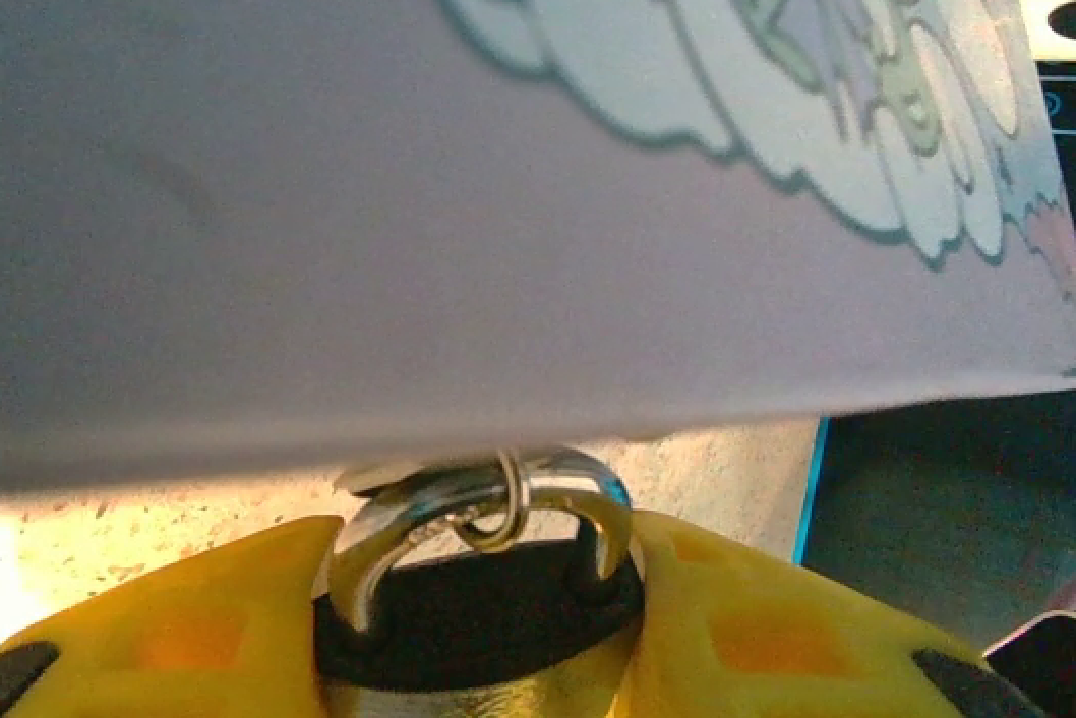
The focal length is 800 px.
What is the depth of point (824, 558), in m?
0.597
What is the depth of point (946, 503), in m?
0.555
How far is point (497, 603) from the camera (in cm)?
7.4
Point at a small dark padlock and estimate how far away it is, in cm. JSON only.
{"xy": [470, 627], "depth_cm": 7.3}
